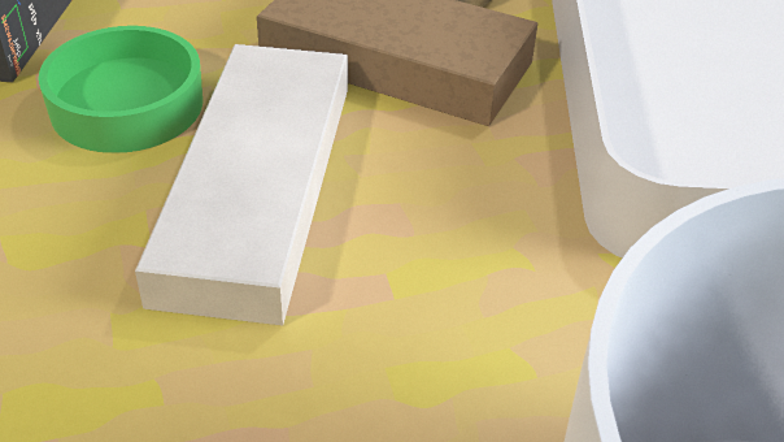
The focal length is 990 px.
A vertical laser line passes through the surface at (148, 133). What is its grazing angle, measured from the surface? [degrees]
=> 2
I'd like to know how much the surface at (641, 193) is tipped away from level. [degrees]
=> 90
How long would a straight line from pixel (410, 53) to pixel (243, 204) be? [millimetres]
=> 113
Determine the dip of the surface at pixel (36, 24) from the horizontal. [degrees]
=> 90
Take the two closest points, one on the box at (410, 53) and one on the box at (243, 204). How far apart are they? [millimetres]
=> 6
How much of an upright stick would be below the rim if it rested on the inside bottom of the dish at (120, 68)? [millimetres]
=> 14
